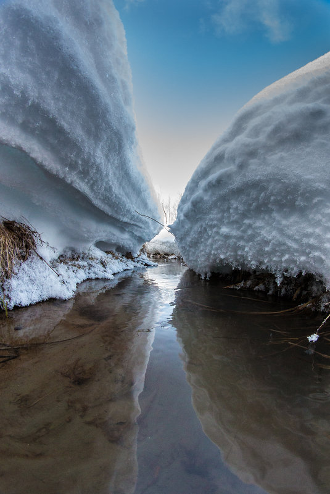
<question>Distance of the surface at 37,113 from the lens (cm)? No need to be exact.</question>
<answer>approx. 83 cm</answer>
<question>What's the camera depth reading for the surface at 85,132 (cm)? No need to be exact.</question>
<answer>approx. 94 cm</answer>
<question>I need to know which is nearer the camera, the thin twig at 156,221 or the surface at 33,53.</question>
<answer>the surface at 33,53</answer>
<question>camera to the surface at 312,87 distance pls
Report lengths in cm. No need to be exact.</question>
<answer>approx. 77 cm</answer>
